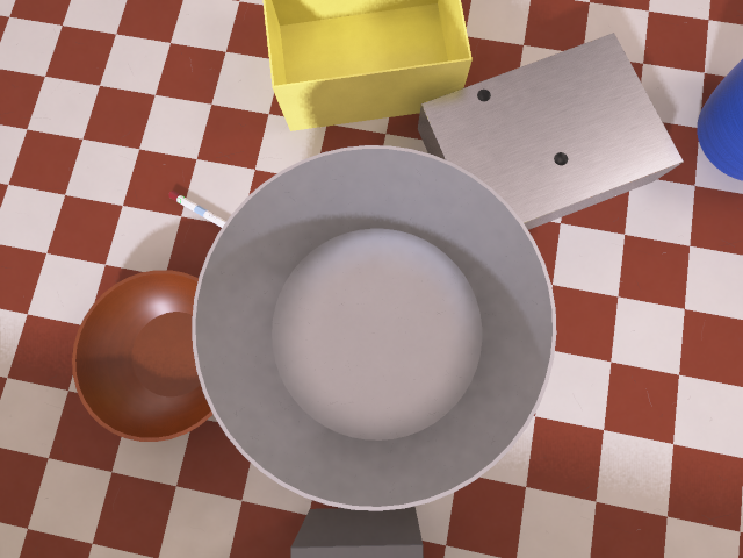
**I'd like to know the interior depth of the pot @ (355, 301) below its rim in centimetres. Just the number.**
14.1

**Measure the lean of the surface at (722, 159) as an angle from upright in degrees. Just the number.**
13

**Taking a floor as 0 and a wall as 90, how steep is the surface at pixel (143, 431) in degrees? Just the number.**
60

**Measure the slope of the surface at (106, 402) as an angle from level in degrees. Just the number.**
55

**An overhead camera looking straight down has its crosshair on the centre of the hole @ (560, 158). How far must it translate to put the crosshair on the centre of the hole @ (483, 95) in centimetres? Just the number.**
8.5

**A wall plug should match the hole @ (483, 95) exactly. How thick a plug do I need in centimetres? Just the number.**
1.2

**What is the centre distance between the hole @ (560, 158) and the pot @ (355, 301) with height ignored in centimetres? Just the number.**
20.8

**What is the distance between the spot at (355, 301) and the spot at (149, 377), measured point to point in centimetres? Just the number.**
19.2

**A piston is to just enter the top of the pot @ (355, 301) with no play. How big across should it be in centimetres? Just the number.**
20.6

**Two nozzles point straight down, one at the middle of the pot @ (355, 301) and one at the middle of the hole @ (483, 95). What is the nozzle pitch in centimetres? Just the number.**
21.9

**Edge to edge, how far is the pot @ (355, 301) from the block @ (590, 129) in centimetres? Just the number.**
1.1

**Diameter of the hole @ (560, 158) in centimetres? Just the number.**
1.2

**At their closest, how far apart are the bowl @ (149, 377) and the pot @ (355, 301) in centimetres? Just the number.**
1.2

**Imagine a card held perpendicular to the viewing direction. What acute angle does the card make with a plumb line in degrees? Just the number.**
80

